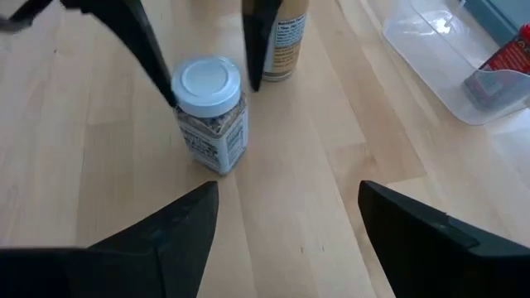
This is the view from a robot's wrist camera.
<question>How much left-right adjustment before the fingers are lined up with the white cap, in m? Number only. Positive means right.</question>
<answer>-0.049</answer>
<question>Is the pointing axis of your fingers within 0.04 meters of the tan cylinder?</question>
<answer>Nope</answer>
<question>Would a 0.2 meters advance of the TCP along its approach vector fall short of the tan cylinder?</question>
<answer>Nope</answer>
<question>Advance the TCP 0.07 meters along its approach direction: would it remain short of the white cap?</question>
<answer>Yep</answer>
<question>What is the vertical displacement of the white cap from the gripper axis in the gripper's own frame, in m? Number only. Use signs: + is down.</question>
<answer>-0.037</answer>
